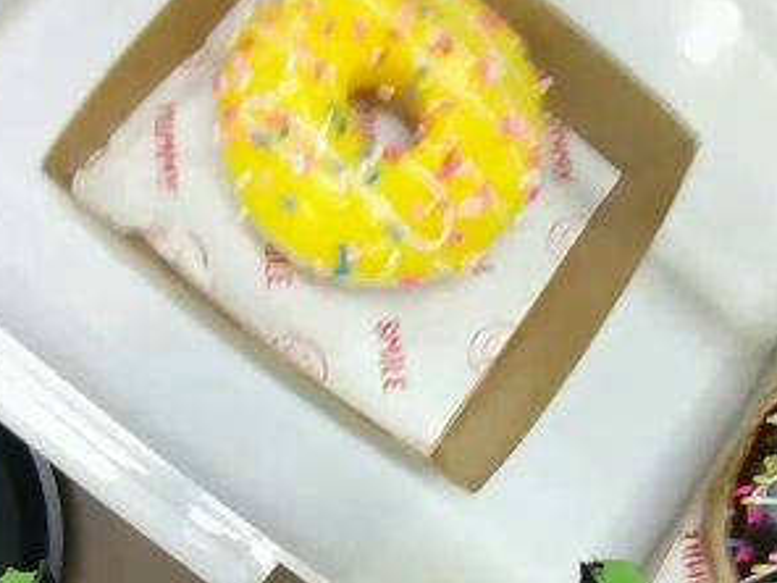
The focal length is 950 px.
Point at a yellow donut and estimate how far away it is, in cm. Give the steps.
Location: (360, 214)
Edges: (217, 114), (543, 130)
Apparent span = sqrt((543 - 217)^2 + (130 - 114)^2) = 326 px
True span: about 9.0 cm
Distance = focal length * true span / apparent span = 950 * 9.0 / 326 = 26.2 cm
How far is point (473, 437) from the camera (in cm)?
26.2
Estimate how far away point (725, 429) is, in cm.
29.5
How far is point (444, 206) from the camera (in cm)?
24.9
